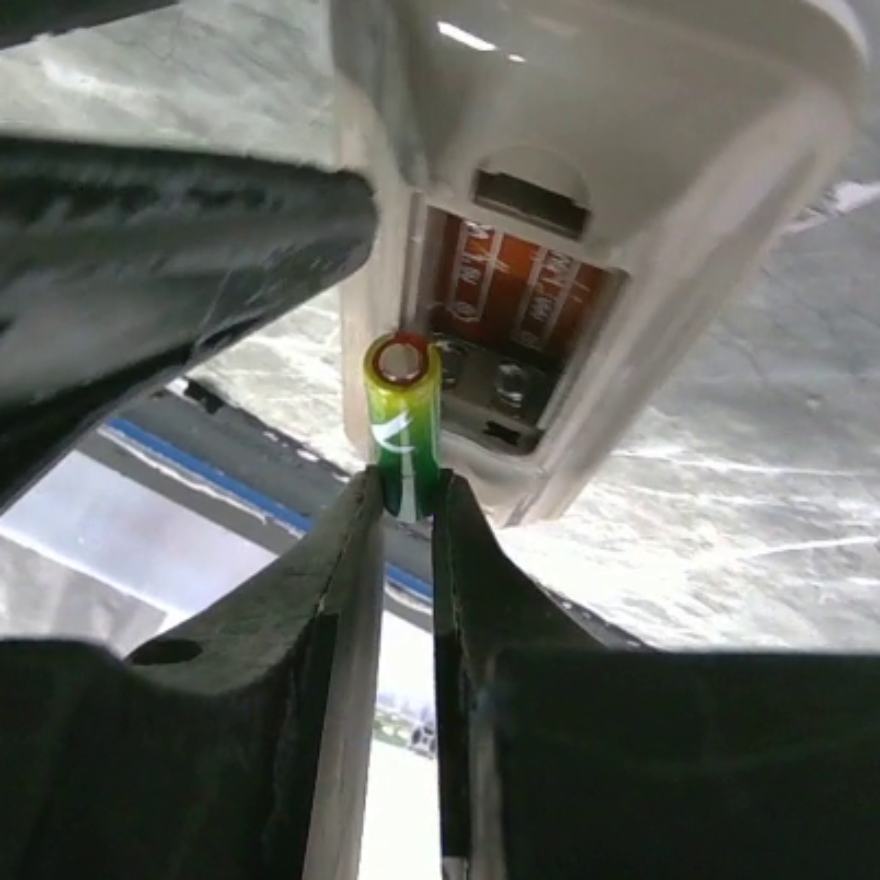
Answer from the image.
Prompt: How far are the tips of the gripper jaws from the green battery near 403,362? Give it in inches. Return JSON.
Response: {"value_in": 1.8}

